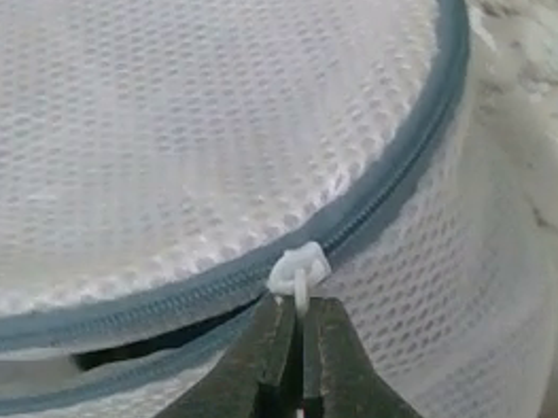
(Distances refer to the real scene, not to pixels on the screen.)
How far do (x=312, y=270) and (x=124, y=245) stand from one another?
34 mm

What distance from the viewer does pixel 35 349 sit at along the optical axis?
0.155 meters

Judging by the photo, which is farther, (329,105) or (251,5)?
(251,5)

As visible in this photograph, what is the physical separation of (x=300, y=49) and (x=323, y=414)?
4.47 inches

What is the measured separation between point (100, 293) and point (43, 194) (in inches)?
1.55

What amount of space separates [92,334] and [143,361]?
0.035 ft

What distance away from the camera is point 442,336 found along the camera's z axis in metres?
0.183

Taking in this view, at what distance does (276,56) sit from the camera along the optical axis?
0.194m

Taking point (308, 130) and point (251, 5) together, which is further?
point (251, 5)

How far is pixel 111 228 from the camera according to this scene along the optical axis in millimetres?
168

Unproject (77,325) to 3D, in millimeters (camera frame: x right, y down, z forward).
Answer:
(-32, 19, 152)

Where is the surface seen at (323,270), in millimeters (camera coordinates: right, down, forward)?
(8, 10, 152)

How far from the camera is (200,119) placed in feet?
0.611

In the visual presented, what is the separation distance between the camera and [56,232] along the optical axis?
0.569ft

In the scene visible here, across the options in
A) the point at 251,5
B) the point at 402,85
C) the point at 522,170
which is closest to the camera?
the point at 402,85

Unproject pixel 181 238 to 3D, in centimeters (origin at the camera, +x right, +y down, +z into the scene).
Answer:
(-1.6, 0.5, 15.8)

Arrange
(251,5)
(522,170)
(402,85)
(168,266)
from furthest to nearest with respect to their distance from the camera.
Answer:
1. (522,170)
2. (251,5)
3. (402,85)
4. (168,266)

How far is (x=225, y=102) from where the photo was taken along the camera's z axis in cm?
18.8

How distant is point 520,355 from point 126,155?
0.097 m

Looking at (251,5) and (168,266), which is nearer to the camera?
(168,266)

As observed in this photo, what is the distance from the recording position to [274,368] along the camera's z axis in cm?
11.1

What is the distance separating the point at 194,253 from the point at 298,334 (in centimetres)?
3.3

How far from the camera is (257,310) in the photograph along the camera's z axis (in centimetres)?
13.5
